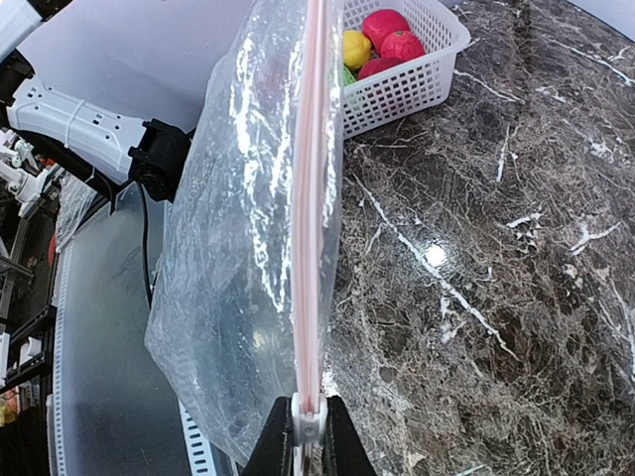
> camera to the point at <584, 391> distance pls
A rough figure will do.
20 centimetres
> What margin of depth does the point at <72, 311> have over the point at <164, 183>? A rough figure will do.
16 centimetres
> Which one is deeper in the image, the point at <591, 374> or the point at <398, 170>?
the point at <398, 170>
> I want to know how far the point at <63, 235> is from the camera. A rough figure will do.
71 centimetres
